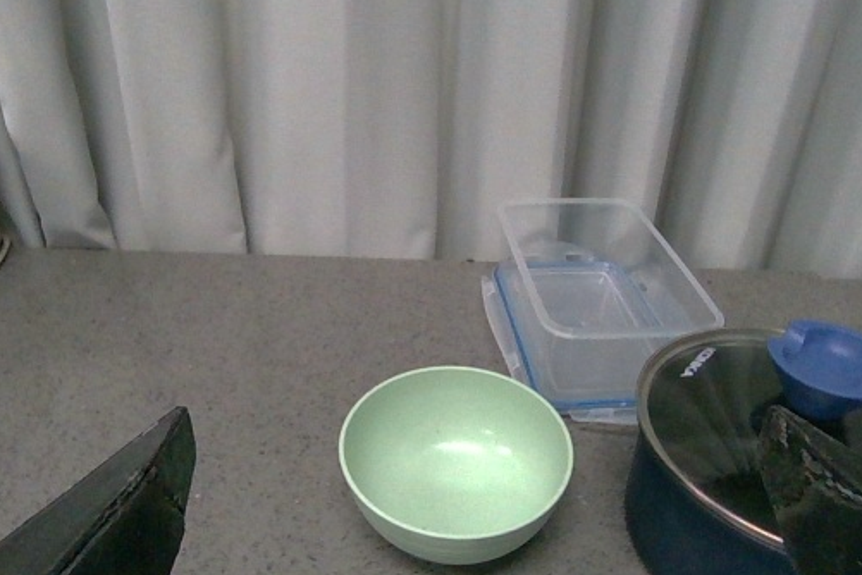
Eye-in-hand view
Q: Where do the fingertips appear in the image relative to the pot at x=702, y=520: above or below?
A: Above
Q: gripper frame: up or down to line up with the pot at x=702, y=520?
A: Down
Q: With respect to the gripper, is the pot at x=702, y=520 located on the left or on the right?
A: Right
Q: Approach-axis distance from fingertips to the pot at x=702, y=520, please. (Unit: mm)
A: About 151 millimetres
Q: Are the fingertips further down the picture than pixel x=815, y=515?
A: No
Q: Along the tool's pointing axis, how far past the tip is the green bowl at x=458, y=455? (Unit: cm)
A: About 25.5 centimetres
